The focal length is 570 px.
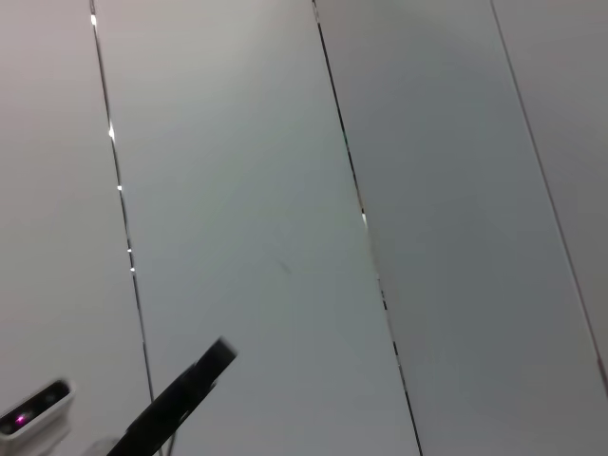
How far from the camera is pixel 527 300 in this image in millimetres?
682

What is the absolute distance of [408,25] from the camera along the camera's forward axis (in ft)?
2.696

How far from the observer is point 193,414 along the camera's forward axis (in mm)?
805

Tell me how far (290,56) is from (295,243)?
335 millimetres

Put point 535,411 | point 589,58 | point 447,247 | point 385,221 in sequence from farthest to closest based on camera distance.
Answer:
point 385,221
point 447,247
point 535,411
point 589,58

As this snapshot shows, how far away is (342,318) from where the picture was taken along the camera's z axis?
919 mm

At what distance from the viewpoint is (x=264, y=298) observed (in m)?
0.884

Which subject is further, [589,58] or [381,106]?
[381,106]

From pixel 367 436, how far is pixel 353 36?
0.638 meters

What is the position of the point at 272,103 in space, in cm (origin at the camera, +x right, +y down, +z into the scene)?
(-6.4, -21.4, 97.3)

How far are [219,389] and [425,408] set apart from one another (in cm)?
30.9

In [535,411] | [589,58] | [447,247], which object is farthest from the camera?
[447,247]

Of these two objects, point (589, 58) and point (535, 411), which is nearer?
point (589, 58)

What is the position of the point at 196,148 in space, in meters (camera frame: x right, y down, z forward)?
(-0.179, -0.127, 0.905)

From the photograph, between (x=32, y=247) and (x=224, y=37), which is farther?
(x=224, y=37)

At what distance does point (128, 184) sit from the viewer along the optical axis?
852 millimetres

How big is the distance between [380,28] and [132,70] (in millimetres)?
387

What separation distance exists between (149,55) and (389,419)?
683mm

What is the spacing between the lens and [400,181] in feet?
2.891

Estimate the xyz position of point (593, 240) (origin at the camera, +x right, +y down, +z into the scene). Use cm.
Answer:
(29.2, 1.2, 59.9)

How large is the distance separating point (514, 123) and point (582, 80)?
0.097m

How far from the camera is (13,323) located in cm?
75.1

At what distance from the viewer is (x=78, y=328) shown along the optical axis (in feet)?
2.557
